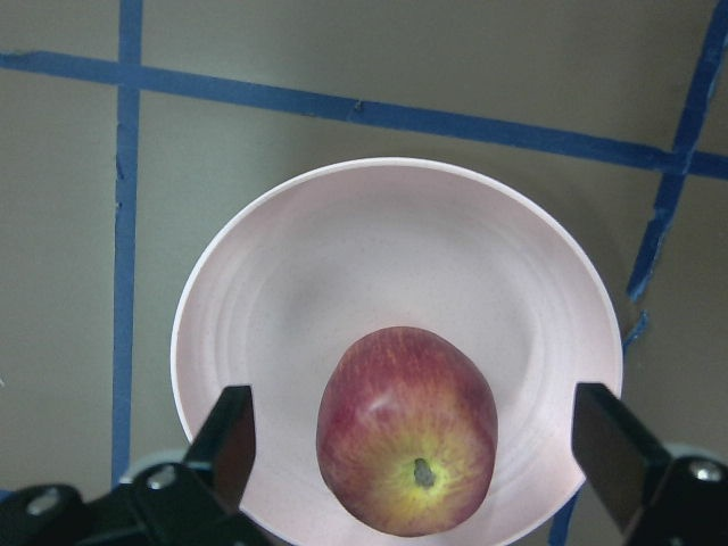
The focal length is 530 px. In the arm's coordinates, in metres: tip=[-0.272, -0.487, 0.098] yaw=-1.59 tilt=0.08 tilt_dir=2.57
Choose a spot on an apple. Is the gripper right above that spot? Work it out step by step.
Apple: pixel (407, 423)
Spot straight below the gripper: (410, 303)
Gap right in the picture ≈ -0.002 m
Gap up in the picture ≈ -0.023 m
Picture right, in the arm's axes = (cos(yaw), sin(yaw)) = (cos(-1.59), sin(-1.59)) = (-0.019, -1.000)
Picture up, in the arm's axes = (-sin(yaw), cos(yaw)) = (1.000, -0.019)
Move = gap right · picture right + gap up · picture up = -0.002 · (-0.019, -1.000) + (-0.023) · (1.000, -0.019) = (-0.023, 0.002) m
Target = tip + move = (-0.272, -0.487) + (-0.023, 0.002) = (-0.295, -0.485) m
Distance to move = √((-0.023)² + 0.002²) = 0.023 m
Lined up (within 0.02 m)? 0.023 ≥ 0.02, so no
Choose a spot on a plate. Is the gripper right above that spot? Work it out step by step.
Plate: pixel (360, 247)
Spot straight below the gripper: (410, 303)
Gap right in the picture ≈ -0.023 m
Gap up in the picture ≈ 0.027 m
Picture right, in the arm's axes = (cos(yaw), sin(yaw)) = (cos(-1.59), sin(-1.59)) = (-0.019, -1.000)
Picture up, in the arm's axes = (-sin(yaw), cos(yaw)) = (1.000, -0.019)
Move = gap right · picture right + gap up · picture up = -0.023 · (-0.019, -1.000) + 0.027 · (1.000, -0.019) = (0.027, 0.022) m
Target = tip + move = (-0.272, -0.487) + (0.027, 0.022) = (-0.245, -0.465) m
Distance to move = √(0.027² + 0.022²) = 0.035 m
Lined up (within 0.02 m)? 0.035 ≥ 0.02, so no
